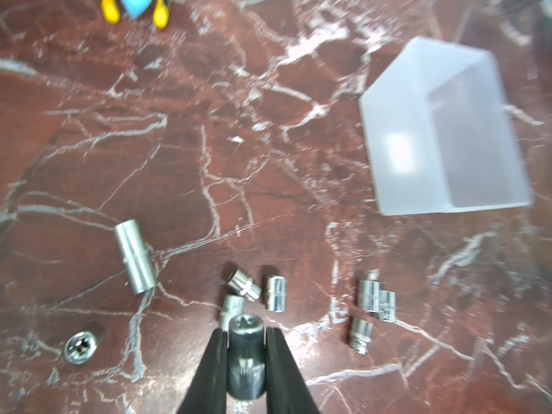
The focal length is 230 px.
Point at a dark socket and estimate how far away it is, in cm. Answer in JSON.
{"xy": [245, 361], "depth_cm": 7.6}
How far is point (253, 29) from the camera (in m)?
0.24
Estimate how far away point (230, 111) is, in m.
0.22
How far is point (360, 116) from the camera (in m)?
0.27
